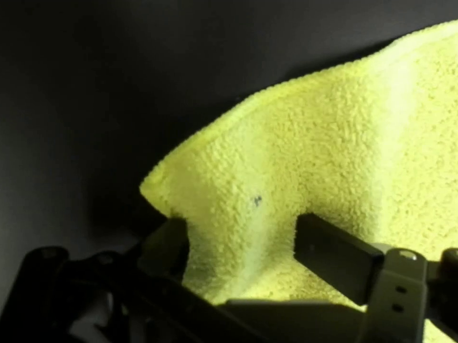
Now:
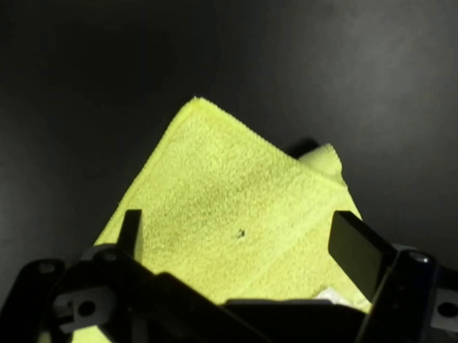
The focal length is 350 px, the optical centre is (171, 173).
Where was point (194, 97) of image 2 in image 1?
out of view
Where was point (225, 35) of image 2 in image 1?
out of view
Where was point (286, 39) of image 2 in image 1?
out of view
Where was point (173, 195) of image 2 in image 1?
out of view
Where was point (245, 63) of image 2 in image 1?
out of view
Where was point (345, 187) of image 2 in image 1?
out of view
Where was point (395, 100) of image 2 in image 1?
out of view
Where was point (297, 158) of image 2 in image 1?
out of view
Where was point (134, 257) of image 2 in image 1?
on the gripper
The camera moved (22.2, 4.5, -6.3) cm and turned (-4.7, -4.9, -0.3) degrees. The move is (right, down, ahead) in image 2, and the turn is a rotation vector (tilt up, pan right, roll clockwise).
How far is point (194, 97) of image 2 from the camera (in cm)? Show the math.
Same point in image 1: out of view, so can't triangulate
Estimated depth ≈ 21.8 cm
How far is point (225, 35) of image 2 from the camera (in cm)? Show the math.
Same point in image 1: out of view, so can't triangulate
Estimated depth ≈ 20.7 cm
